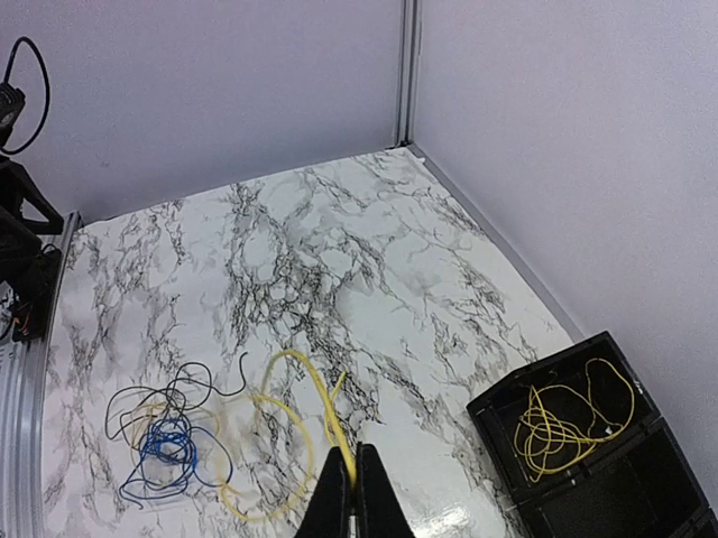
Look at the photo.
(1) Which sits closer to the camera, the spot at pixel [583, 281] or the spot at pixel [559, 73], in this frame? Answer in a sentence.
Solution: It looks like the spot at pixel [559, 73] is nearer.
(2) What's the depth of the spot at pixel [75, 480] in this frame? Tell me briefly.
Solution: Roughly 32.2 centimeters from the viewpoint.
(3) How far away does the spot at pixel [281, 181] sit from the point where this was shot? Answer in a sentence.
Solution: That's 70.1 centimeters.
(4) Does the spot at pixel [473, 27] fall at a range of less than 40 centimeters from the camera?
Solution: no
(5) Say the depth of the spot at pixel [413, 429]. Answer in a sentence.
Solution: It's 38.5 centimeters away.
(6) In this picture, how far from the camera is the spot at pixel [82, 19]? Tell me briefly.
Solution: Approximately 43.9 centimeters.
